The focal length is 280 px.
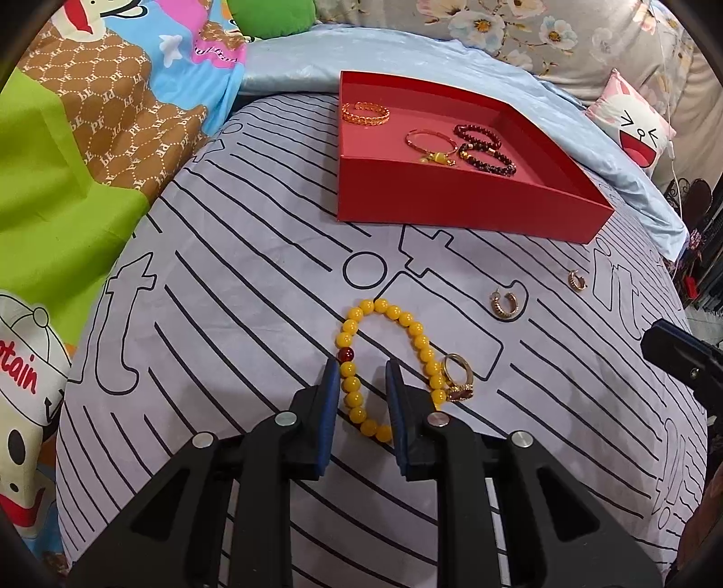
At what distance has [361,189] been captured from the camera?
0.502ft

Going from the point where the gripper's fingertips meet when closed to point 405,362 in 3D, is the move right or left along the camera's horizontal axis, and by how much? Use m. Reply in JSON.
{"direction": "right", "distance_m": 0.022}

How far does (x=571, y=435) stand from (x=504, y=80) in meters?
0.82

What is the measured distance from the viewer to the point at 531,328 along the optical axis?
151 mm

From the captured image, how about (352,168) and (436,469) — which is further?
(352,168)

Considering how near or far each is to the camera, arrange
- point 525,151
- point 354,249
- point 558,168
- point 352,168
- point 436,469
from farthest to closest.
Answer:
point 525,151
point 558,168
point 354,249
point 352,168
point 436,469

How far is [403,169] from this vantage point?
14.1 cm

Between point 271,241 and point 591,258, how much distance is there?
27.8 centimetres

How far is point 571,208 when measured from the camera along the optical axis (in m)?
0.16

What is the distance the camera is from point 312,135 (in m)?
0.24

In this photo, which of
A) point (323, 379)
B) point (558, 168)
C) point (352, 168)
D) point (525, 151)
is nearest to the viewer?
point (323, 379)

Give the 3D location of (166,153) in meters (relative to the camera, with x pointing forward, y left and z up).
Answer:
(0.195, 0.190, 0.137)

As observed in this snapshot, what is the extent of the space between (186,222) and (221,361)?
0.11 m

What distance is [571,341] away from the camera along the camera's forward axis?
148 mm

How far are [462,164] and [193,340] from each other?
266 mm

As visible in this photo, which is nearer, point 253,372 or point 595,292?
point 253,372

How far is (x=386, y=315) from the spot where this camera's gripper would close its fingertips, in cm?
3.1

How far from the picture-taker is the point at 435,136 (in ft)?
0.88

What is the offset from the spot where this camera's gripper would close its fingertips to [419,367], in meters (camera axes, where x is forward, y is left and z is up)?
(0.001, -0.029, -0.002)

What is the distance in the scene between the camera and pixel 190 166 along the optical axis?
7.98 inches

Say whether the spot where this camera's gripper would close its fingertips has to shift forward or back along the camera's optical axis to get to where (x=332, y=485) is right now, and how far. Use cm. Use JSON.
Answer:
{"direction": "back", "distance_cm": 3.2}

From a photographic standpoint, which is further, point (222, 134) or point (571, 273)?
point (222, 134)

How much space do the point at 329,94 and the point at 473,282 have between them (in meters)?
0.33

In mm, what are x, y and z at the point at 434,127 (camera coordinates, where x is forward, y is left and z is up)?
(285, -89, 201)

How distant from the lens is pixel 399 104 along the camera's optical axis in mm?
299

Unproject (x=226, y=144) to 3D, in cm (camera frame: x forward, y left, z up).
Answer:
(22.4, 13.5, 14.9)

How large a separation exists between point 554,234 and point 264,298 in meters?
0.23
